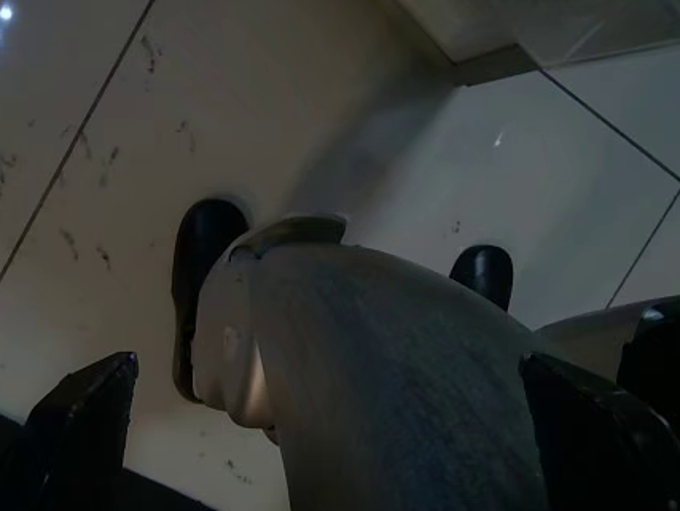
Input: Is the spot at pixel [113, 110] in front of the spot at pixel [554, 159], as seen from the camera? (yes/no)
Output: Yes.
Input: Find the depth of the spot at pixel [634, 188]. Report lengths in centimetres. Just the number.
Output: 71.3
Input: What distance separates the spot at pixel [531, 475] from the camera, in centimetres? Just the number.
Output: 11.0
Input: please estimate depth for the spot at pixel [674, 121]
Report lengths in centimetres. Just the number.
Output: 71.1
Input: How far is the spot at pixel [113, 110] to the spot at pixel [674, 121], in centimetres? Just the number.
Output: 57.2
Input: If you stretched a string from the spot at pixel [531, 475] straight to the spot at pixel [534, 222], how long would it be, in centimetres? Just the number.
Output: 60.3
